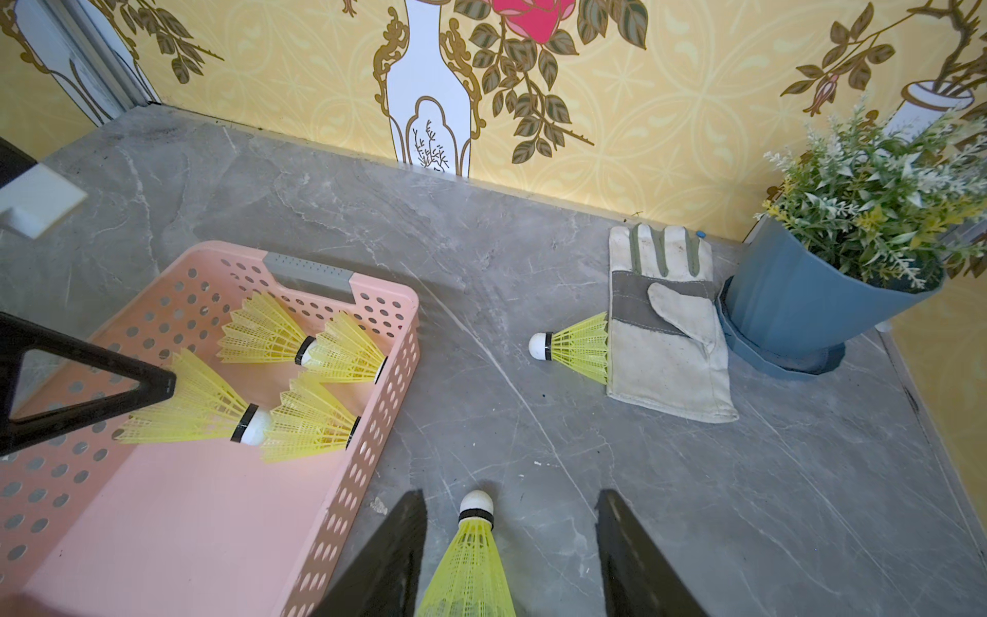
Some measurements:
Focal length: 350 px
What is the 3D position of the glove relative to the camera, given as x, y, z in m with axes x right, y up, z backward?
0.173, -0.063, -0.363
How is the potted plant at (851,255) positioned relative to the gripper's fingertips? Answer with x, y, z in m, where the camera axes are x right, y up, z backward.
0.308, 0.097, -0.214
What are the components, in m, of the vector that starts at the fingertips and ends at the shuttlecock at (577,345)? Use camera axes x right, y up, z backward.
0.070, 0.020, -0.239
